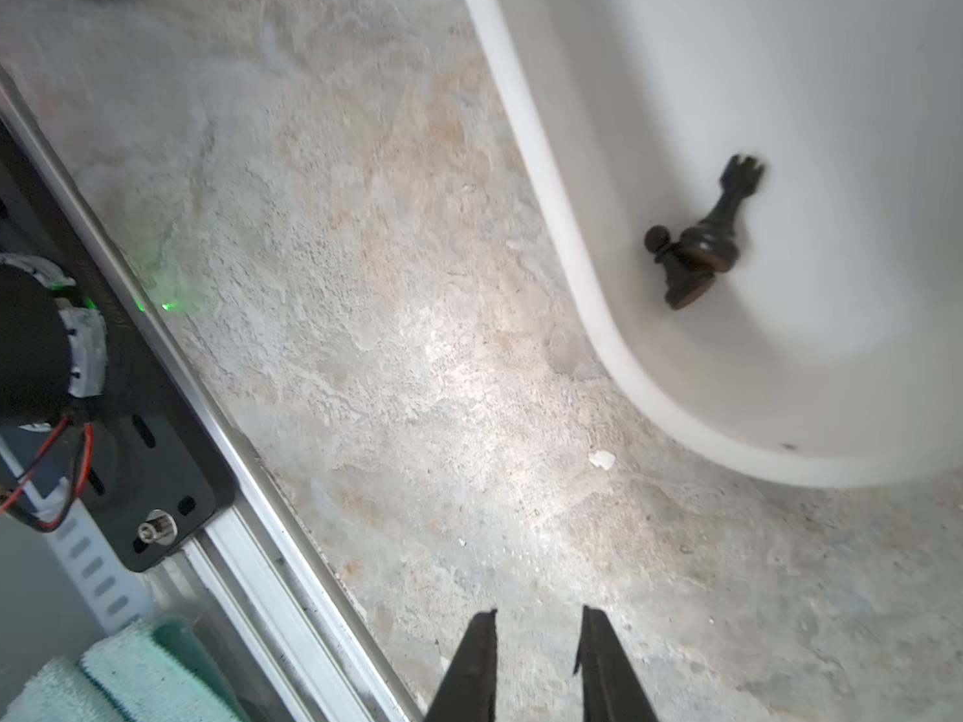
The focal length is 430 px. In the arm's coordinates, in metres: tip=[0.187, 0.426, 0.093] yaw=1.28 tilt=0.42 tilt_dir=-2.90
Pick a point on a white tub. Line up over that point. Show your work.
White tub: pixel (941, 316)
Going straight down, the gripper lands at: (575, 509)
Error right in the image ≈ 0.110 m
Error up in the image ≈ 0.065 m
Image right, in the arm's axes = (cos(yaw), sin(yaw)) = (cos(1.28), sin(1.28)) = (0.287, 0.958)
Image up, in the arm's axes = (-sin(yaw), cos(yaw)) = (-0.958, 0.287)
Move = error right × image right + error up × image up = 0.110 × (0.287, 0.958) + 0.065 × (-0.958, 0.287) = (-0.031, 0.124) m
New position = tip + move = (0.187, 0.426) + (-0.031, 0.124) = (0.156, 0.550) m
Length of the move = √((-0.031)² + 0.124²) = 0.128 m
Lined up to begin with (within 0.02 m)? 0.128 ≥ 0.02, so no
